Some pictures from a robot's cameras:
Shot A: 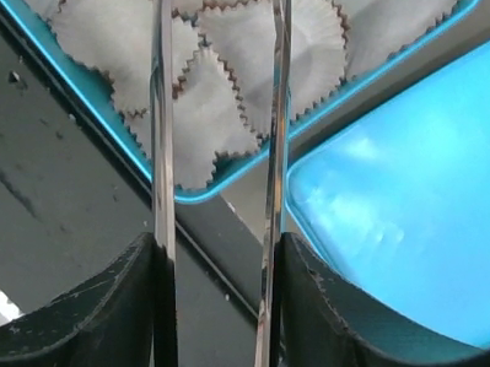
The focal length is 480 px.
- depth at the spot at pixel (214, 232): 12.3 in
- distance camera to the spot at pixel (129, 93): 10.1 in
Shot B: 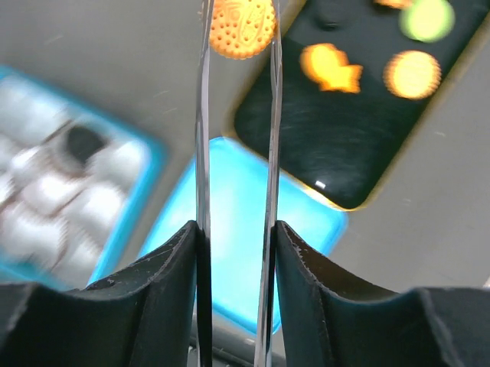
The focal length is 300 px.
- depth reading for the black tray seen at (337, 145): 13.3 in
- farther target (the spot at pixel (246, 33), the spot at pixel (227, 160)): the spot at pixel (227, 160)
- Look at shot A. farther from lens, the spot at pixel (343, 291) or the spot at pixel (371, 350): the spot at pixel (343, 291)
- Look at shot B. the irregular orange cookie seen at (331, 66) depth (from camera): 12.6 in
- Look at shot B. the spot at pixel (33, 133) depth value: 12.5 in
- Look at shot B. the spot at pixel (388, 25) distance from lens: 12.7 in
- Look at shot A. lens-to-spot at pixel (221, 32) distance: 9.9 in
